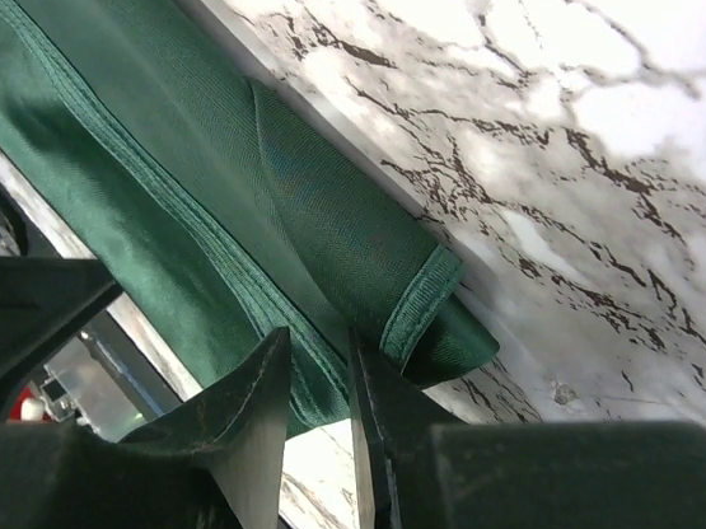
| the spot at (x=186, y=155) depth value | 15.1cm |
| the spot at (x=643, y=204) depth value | 8.2cm |
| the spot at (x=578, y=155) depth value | 8.4cm |
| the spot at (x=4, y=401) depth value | 24.7cm |
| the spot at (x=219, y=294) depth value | 19.1cm |
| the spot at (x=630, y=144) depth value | 7.8cm |
